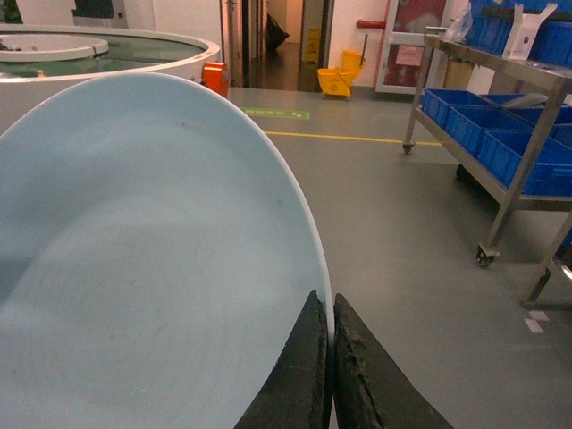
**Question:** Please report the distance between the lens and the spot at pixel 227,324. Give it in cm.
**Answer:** Around 11.8 centimeters.

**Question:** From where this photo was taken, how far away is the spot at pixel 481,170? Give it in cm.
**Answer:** Close to 180.9 centimeters.

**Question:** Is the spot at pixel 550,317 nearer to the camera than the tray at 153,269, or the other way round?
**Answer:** The tray at 153,269 is closer.

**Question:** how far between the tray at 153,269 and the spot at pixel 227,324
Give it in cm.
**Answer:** They're about 3.7 centimeters apart.

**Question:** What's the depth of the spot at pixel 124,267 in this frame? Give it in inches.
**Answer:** Approximately 5.4 inches.

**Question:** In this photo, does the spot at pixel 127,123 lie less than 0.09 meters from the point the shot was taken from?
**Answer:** no

